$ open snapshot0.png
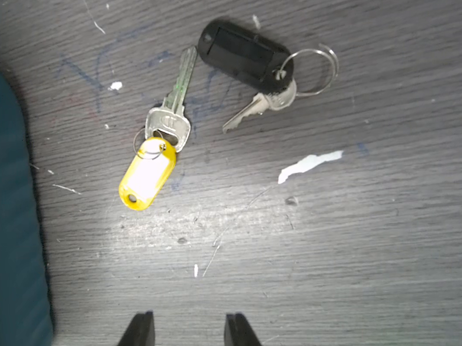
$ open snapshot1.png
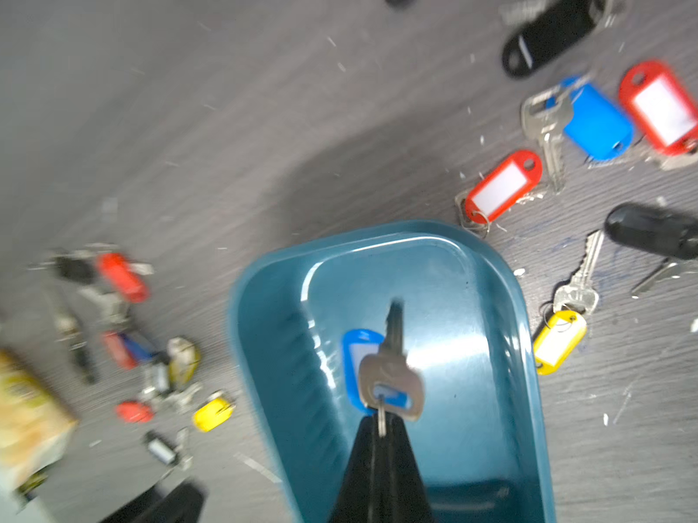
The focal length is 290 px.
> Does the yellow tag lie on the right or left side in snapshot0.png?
left
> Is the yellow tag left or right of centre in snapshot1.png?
right
